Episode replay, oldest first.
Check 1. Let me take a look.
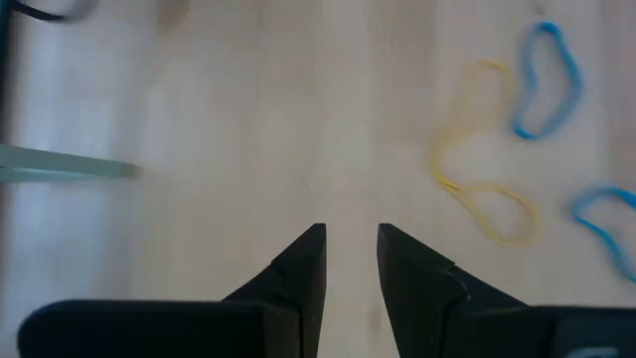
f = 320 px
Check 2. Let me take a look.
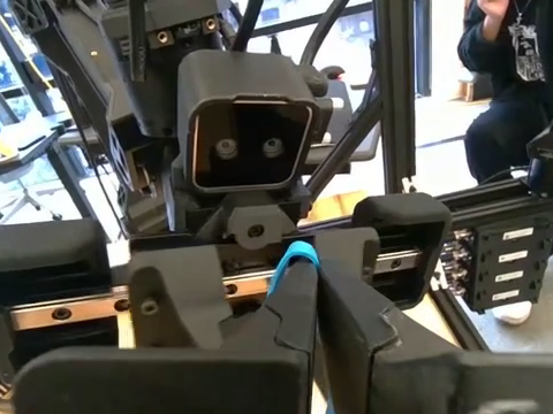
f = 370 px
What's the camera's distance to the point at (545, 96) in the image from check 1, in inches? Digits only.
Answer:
8.0
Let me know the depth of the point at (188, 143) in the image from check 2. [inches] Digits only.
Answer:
5.4
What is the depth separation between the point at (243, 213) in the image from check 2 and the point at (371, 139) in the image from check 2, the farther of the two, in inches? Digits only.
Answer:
22.3
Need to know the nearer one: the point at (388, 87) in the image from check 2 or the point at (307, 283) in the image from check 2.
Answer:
point at (307, 283) in the image from check 2
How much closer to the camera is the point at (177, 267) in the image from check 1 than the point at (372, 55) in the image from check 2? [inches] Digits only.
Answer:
5.4
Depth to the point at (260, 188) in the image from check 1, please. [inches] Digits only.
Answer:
10.6
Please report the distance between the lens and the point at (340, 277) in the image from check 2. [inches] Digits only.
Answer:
3.5
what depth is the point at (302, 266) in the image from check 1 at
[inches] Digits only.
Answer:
2.9
